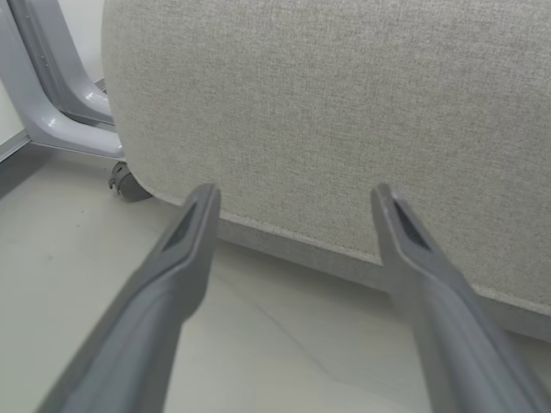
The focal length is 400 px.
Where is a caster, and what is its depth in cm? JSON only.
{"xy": [122, 187], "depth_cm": 53.3}
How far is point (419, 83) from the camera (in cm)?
23.1
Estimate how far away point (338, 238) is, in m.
0.33
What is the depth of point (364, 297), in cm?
43.9
